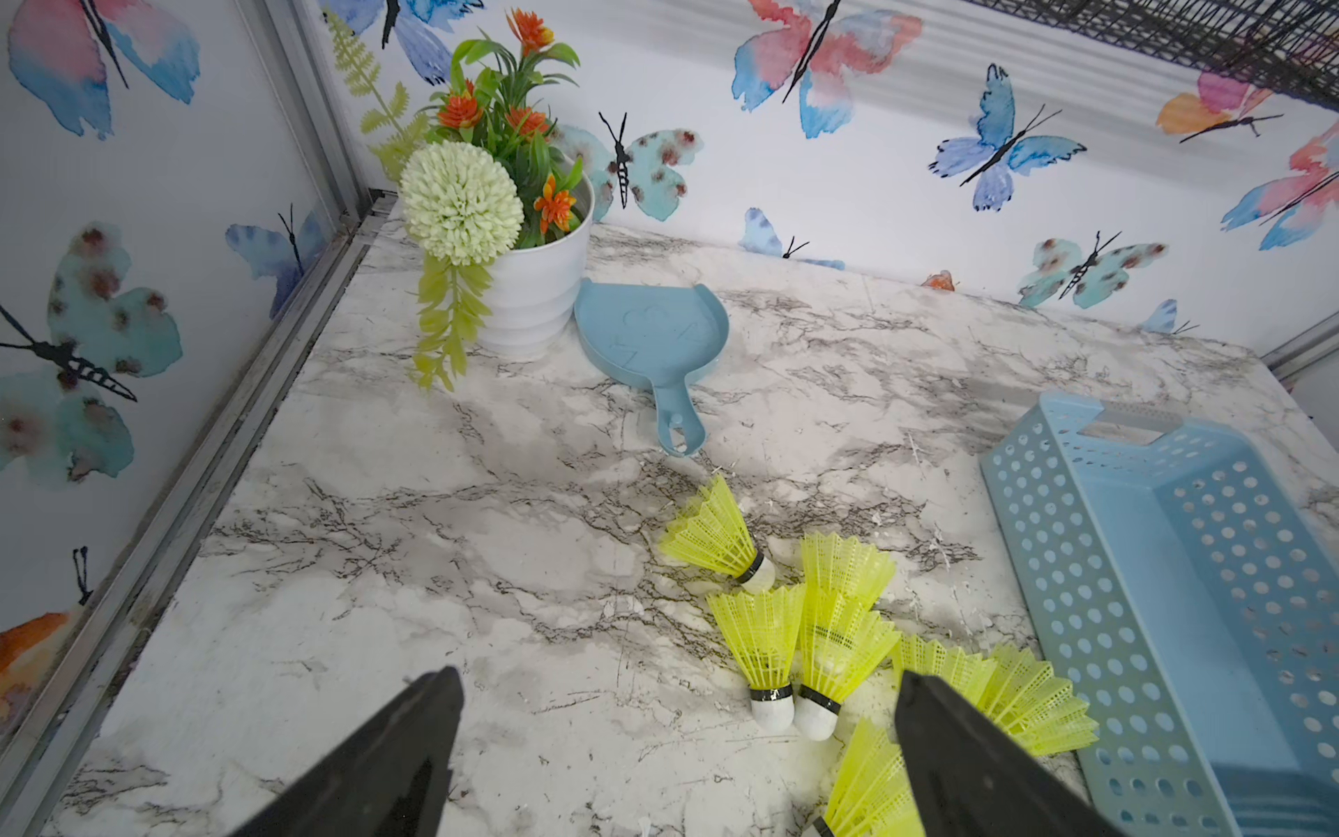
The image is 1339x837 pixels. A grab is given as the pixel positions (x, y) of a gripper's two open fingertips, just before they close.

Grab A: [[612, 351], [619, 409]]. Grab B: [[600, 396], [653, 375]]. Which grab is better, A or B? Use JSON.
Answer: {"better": "B", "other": "blocked"}

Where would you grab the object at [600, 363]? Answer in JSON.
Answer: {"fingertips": [[597, 395], [637, 368]]}

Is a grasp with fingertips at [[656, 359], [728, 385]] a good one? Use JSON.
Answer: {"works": false, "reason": "slips"}

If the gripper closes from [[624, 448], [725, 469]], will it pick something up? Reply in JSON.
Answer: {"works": true}

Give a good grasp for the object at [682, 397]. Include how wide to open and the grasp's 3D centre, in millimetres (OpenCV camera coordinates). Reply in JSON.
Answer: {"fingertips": [[633, 421], [699, 405]], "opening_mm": 61, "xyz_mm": [-6, -10, 393]}

